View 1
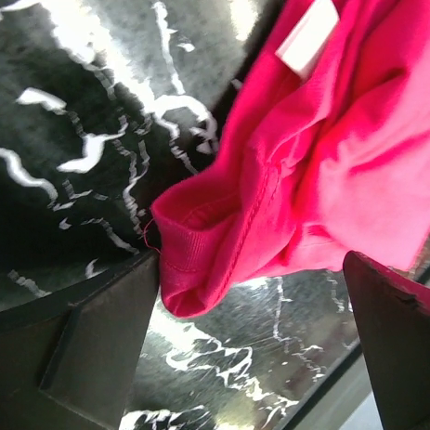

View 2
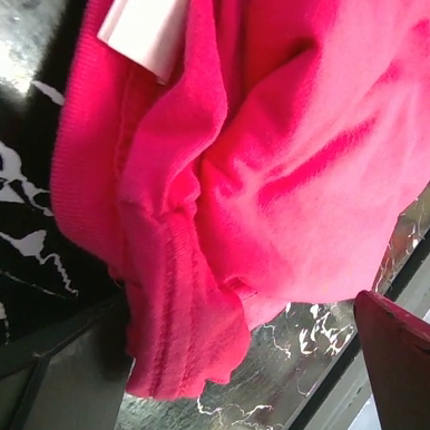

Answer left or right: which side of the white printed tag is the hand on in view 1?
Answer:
left
